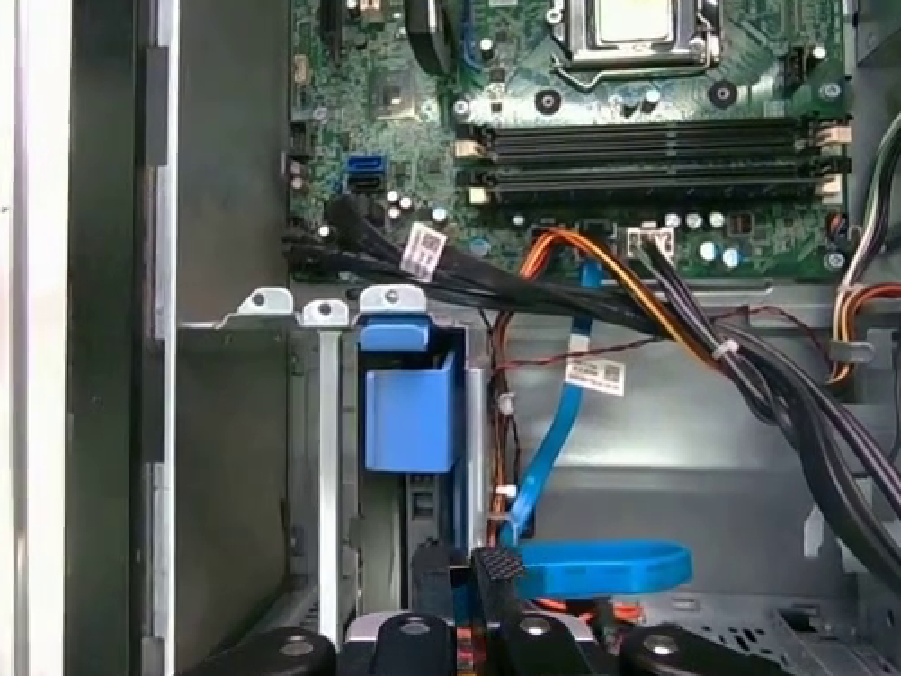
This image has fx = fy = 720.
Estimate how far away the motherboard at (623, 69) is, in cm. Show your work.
True span: about 24.5 cm
Edge pixels: (292, 63), (844, 73)
Span in pixels = sqrt((844 - 292)^2 + (73 - 63)^2) = 552 px
Depth = focal length * true span / span in pixels = 720 * 24.5 / 552 = 32.0 cm
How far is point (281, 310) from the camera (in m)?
0.189
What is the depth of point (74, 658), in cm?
17.8
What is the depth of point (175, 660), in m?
0.183
